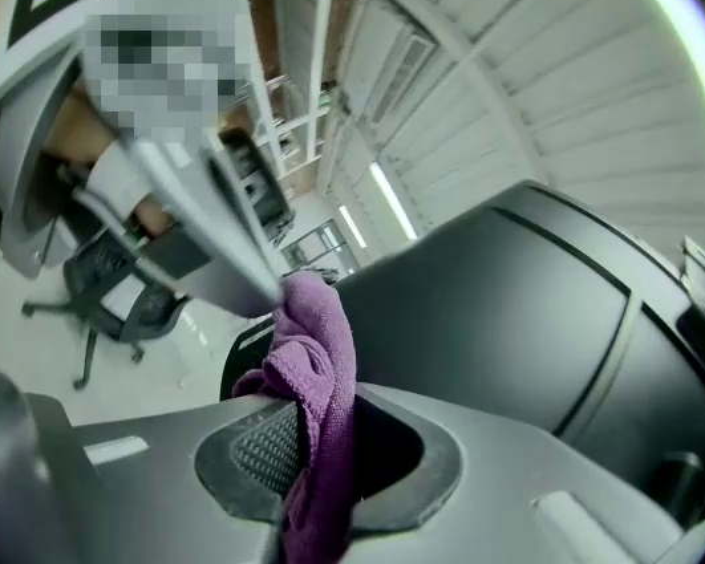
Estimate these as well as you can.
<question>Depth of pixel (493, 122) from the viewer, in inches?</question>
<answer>45.9 inches</answer>
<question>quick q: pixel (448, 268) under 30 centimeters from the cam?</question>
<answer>Yes</answer>
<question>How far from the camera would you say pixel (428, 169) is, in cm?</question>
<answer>216.6 centimeters</answer>
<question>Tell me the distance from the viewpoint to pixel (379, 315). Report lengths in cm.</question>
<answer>21.0 centimeters</answer>
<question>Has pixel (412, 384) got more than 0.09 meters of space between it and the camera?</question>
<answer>Yes</answer>
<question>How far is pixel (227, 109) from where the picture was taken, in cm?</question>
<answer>136.7 centimeters</answer>
